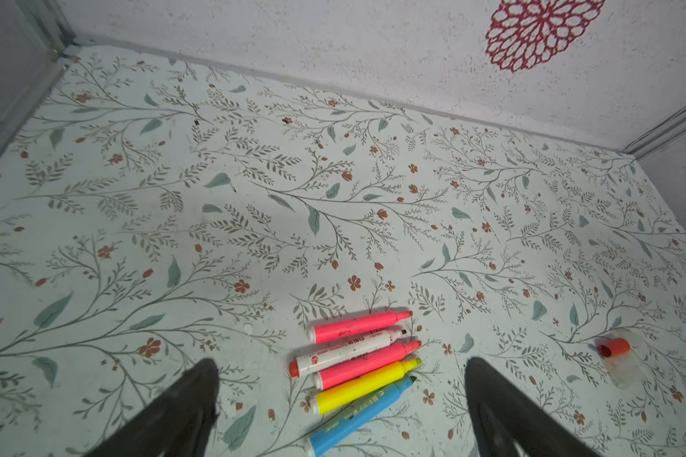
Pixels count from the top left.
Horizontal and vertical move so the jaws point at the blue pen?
2.6 centimeters right and 16.8 centimeters down
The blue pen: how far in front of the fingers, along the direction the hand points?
around 8.7 centimeters
